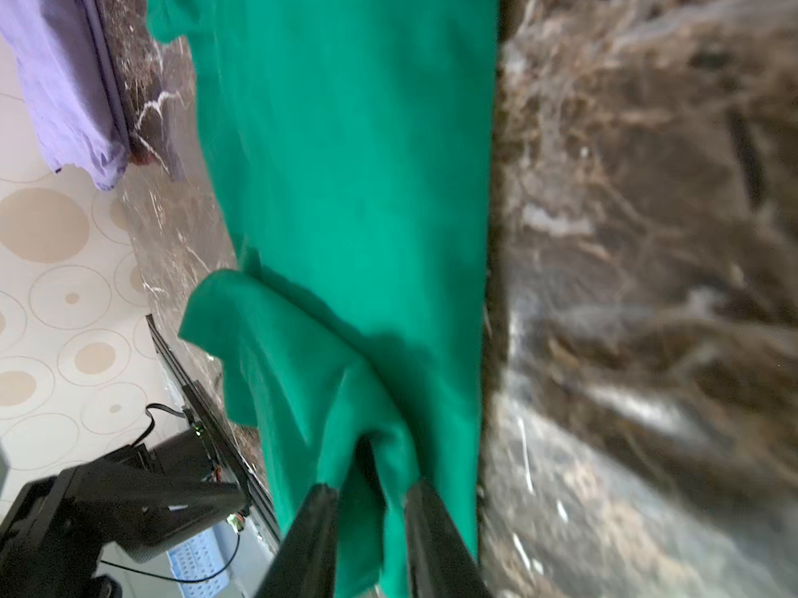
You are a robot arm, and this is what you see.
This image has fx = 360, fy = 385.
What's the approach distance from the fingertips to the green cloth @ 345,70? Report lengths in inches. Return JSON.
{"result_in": 1.8}
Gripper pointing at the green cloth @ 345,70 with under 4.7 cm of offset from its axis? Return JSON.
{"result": false}
